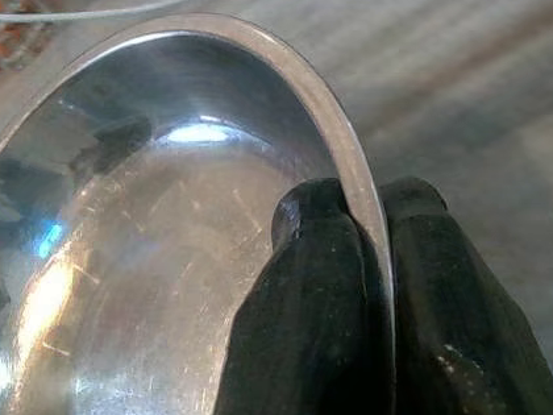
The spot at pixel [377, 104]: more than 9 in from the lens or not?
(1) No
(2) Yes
1
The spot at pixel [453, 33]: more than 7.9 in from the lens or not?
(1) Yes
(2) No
2
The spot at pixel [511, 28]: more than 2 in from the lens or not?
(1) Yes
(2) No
1
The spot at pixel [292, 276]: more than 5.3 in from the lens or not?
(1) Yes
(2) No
2
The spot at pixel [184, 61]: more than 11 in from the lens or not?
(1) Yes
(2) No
2
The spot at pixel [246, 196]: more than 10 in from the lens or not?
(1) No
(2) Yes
1
